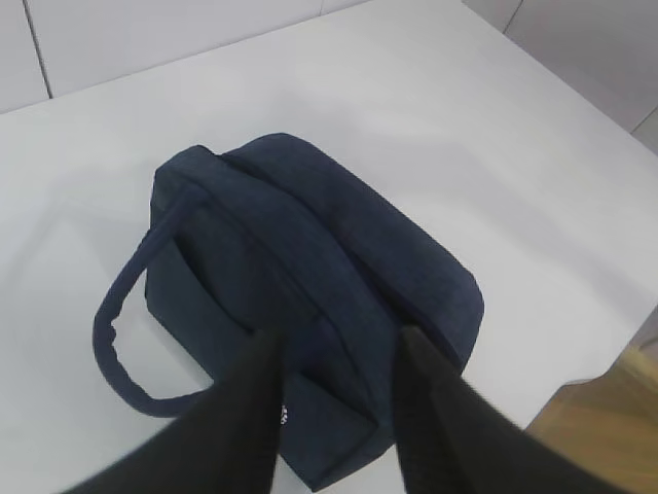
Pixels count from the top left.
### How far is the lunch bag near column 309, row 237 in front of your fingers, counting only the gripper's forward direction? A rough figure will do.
7 inches.

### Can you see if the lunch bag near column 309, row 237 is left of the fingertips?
Yes.

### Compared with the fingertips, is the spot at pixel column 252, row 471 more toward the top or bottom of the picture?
Bottom.

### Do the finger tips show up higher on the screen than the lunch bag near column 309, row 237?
No.

